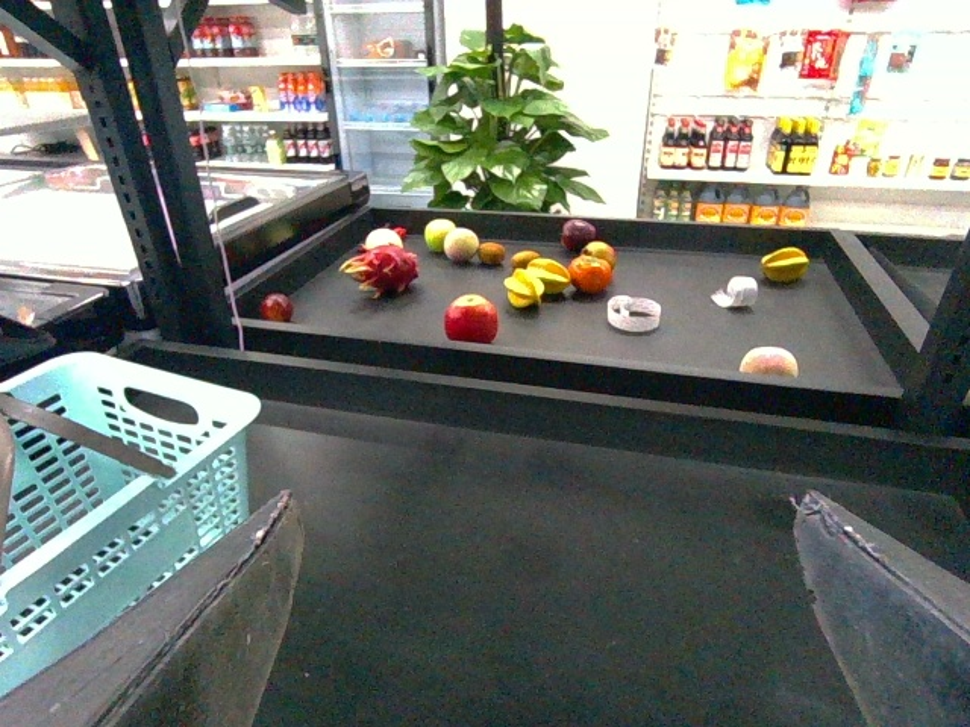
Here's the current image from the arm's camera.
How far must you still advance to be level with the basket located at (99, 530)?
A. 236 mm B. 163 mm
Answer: A
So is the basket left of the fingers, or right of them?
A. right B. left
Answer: B
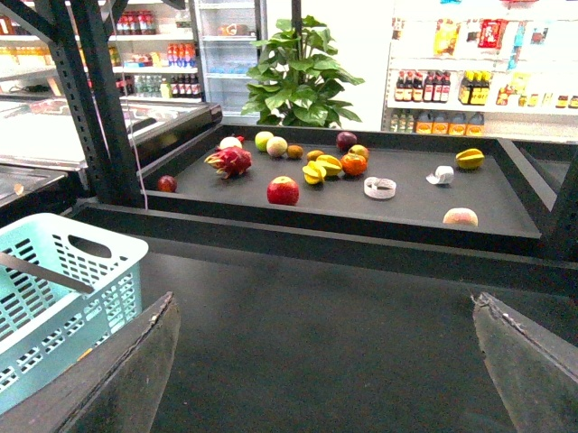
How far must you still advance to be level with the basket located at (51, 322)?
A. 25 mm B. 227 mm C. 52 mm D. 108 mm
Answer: B
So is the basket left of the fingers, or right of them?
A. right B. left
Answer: B
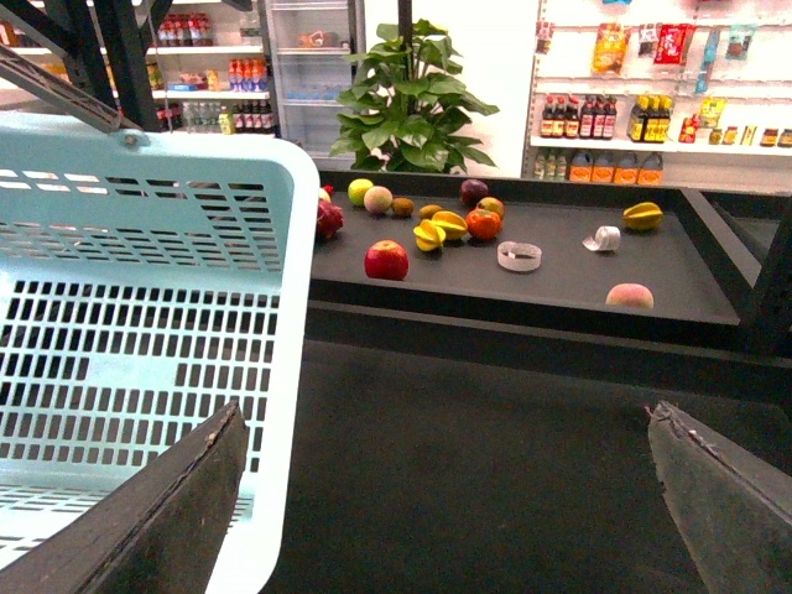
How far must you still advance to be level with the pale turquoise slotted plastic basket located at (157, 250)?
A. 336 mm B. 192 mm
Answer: A
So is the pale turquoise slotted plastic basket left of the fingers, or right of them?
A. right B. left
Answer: B
